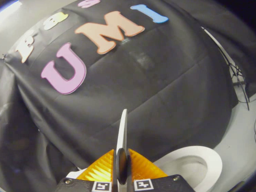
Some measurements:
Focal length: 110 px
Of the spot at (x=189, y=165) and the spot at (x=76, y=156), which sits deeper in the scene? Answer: The more distant is the spot at (x=76, y=156).
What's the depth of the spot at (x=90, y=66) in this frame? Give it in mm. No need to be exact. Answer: The depth is 626 millimeters.
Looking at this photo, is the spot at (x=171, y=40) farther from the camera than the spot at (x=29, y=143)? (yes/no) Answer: yes
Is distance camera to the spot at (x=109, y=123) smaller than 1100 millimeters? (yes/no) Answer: yes
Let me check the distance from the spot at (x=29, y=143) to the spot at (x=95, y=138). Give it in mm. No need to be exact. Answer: Approximately 425 millimeters.
